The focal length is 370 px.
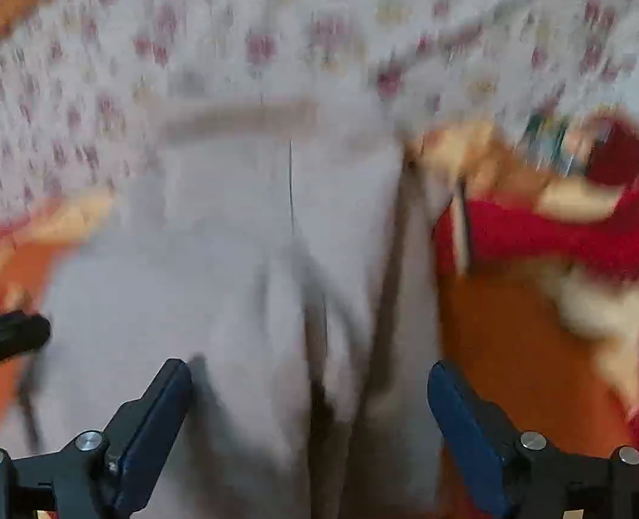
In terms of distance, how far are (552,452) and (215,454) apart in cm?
9.3

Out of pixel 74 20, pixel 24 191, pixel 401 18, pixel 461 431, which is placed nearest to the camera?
pixel 461 431

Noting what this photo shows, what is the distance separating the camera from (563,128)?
0.780ft

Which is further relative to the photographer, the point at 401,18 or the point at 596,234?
the point at 401,18

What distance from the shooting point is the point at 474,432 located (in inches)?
2.99

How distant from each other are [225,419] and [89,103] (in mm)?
424

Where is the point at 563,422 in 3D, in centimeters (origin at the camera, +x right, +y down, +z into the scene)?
(11.3, 7.4, 13.2)

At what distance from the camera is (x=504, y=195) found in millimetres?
224

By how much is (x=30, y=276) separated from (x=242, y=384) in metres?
0.383

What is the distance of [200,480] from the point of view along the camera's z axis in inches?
3.72

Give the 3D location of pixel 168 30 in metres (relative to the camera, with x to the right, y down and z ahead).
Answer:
(-0.156, -0.243, 0.313)

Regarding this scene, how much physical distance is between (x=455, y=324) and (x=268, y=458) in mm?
123

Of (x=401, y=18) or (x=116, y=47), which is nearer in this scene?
(x=401, y=18)

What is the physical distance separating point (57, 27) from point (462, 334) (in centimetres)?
55.9

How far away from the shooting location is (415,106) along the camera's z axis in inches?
11.65

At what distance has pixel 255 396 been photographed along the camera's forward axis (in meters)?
0.104

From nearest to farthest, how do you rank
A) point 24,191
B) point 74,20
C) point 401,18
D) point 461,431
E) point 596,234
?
point 461,431
point 596,234
point 401,18
point 74,20
point 24,191

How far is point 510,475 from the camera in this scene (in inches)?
2.37

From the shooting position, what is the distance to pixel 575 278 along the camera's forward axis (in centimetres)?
17.6

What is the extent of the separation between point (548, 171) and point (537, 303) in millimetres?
109

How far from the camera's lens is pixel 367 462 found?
0.361 ft

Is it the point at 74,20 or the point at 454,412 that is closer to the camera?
the point at 454,412

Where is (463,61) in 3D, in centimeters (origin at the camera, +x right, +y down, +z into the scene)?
(12.4, -16.9, 26.7)
